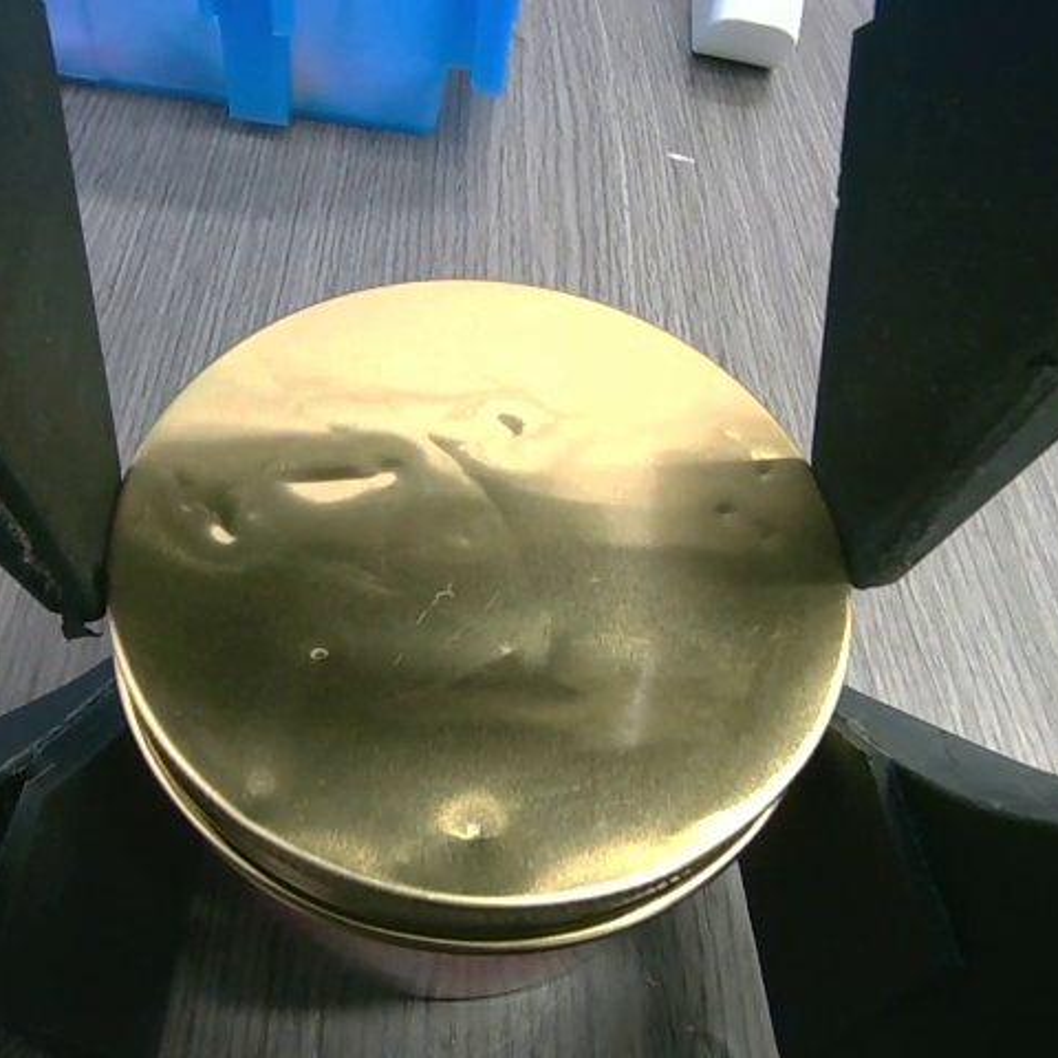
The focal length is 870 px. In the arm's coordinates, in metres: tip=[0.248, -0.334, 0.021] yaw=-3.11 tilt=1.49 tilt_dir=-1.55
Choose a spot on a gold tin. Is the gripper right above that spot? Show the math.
Gold tin: pixel (479, 589)
Where the gripper would land: (469, 639)
Gap right in the picture ≈ -0.004 m
Gap up in the picture ≈ -0.025 m, after correcting for the viewing angle (in raw pixels, the point is above the landing spot)
Picture right, in the arm's axes = (cos(yaw), sin(yaw)) = (cos(-3.11), sin(-3.11)) = (-1.000, -0.032)
Picture up, in the arm's axes = (-sin(yaw), cos(yaw)) = (0.032, -1.000)
Move = gap right * picture right + gap up * picture up = -0.004 * (-1.000, -0.032) + (-0.025) * (0.032, -1.000) = (0.003, 0.025) m
New position = tip + move = (0.248, -0.334) + (0.003, 0.025) = (0.251, -0.309) m
Length of the move = sqrt(0.003^2 + 0.025^2) = 0.025 m
Lined up (within 0.02 m)? 0.025 >= 0.02, so no
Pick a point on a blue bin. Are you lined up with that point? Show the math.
Blue bin: pixel (327, 60)
Where the gripper would land: (469, 639)
Gap right in the picture ≈ -0.039 m
Gap up in the picture ≈ 0.165 m
Picture right, in the arm's axes = (cos(yaw), sin(yaw)) = (cos(-3.11), sin(-3.11)) = (-1.000, -0.032)
Picture up, in the arm's axes = (-sin(yaw), cos(yaw)) = (0.032, -1.000)
Move = gap right * picture right + gap up * picture up = -0.039 * (-1.000, -0.032) + 0.165 * (0.032, -1.000) = (0.044, -0.164) m
New position = tip + move = (0.248, -0.334) + (0.044, -0.164) = (0.292, -0.498) m
Length of the move = sqrt(0.044^2 + (-0.164)^2) = 0.170 m
Lined up (within 0.02 m)? 0.170 >= 0.02, so no
